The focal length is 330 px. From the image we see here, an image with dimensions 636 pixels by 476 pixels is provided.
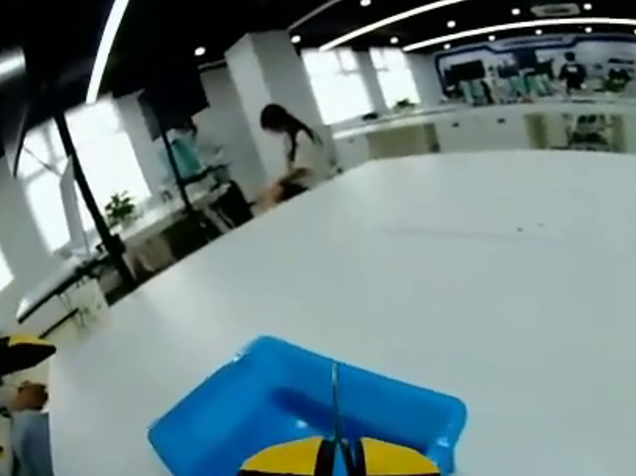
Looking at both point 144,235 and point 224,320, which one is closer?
point 224,320

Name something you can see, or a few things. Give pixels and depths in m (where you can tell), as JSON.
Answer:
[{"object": "blue container", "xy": [216, 426], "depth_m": 0.206}, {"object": "tweezers", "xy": [334, 403]}]

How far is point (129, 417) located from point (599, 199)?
27.87 inches

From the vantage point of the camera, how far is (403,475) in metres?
0.066

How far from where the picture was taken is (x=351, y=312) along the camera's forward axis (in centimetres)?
33.5

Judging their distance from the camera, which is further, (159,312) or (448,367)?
(159,312)

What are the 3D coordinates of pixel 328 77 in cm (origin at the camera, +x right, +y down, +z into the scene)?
(13.5, -270.9, 510.4)

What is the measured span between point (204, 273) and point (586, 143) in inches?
165.74

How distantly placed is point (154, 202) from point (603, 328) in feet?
14.653

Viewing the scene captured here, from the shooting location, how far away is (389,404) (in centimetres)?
16.4

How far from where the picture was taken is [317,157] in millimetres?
2348

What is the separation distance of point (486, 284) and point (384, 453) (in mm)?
269

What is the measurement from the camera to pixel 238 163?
4499mm

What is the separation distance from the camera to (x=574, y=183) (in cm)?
47.5

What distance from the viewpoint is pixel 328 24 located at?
13.829 feet

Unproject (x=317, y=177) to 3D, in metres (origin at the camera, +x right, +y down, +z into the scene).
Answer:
(-0.008, -0.432, 2.347)

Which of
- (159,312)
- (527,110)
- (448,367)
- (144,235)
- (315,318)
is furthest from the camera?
(527,110)

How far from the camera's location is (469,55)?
15.414 feet
